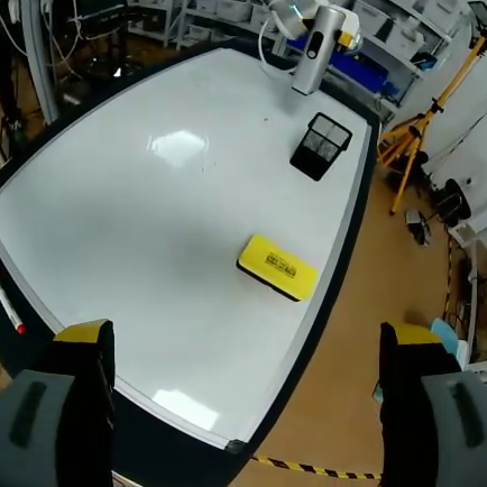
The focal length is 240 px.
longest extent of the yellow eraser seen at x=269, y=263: 10.9 cm.
